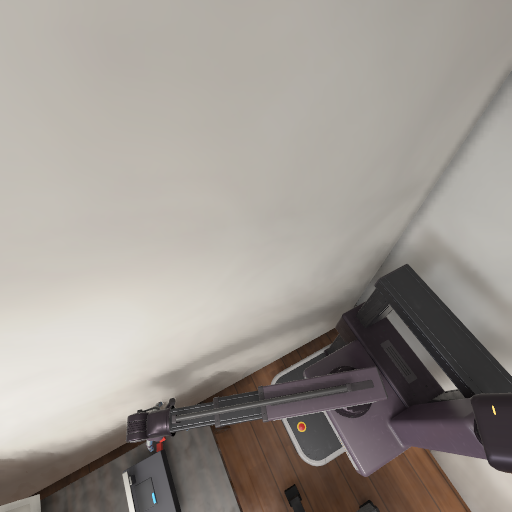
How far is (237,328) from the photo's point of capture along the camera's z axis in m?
1.022

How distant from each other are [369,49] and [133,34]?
11.80 inches

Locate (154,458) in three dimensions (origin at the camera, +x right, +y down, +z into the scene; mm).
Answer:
(-363, 725, 1011)

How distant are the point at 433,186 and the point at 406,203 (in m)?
0.093

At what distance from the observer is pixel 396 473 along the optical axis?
62.20 inches

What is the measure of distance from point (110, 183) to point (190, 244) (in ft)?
0.630

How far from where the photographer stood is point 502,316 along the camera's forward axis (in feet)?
2.698

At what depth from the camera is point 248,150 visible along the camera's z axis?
41.5 centimetres

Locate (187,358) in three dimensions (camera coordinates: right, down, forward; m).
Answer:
(-0.248, 0.372, 1.023)

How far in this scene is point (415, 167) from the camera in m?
0.697

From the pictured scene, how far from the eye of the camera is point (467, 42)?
45.0 centimetres

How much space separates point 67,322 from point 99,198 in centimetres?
30.4

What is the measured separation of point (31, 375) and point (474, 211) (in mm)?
1158

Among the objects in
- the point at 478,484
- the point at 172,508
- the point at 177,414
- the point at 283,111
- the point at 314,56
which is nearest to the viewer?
the point at 314,56

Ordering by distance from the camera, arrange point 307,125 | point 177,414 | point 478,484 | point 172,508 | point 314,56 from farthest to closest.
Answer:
point 478,484
point 172,508
point 177,414
point 307,125
point 314,56

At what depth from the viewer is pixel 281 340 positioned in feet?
4.988

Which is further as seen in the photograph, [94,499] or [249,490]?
[249,490]

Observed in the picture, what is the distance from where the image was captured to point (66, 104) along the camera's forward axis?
270mm

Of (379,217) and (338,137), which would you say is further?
(379,217)

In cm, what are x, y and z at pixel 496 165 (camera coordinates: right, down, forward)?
(56.7, -21.4, 66.6)

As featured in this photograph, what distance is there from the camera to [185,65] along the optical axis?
0.954ft

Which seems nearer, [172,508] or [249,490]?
[172,508]

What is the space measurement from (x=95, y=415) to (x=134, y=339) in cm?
57.5
